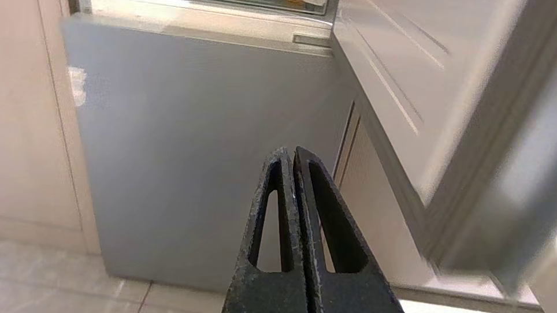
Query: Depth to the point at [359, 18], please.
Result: 55.2 centimetres from the camera.
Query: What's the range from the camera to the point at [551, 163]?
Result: The point at [551, 163] sits about 22.1 centimetres away.
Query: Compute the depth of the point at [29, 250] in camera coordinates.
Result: I'd estimate 119.8 centimetres.
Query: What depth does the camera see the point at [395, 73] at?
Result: Roughly 38.4 centimetres.
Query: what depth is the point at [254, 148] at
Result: About 87.0 centimetres.
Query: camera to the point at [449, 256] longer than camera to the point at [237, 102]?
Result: No.
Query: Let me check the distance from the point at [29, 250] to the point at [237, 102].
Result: They're about 93.8 centimetres apart.
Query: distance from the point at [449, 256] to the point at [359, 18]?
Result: approx 39.2 centimetres
